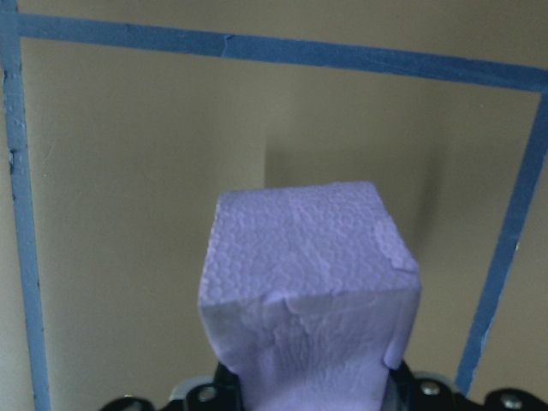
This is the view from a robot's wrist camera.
| extra camera distance the point at x=40, y=348 compared to the point at x=156, y=117 (centimetres) | 5 |
| distance from camera to the point at x=439, y=207 (centimetres) | 18 |
| further back: the point at x=249, y=320 or the point at x=310, y=144 | point at x=310, y=144 |
| range to the point at x=408, y=218 (centimetres) | 19 |
